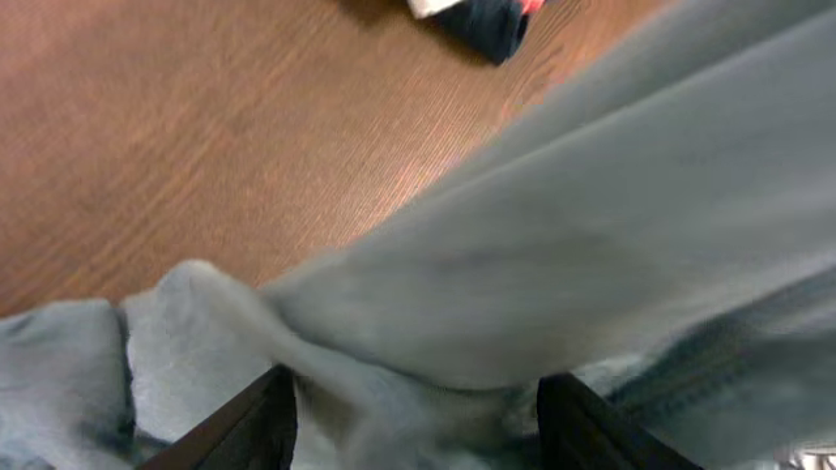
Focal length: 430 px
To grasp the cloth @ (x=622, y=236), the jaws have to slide right.
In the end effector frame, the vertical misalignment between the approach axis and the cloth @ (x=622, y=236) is 42 millimeters up.
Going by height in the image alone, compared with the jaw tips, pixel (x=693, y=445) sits lower.
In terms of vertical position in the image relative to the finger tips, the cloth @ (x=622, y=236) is further up.
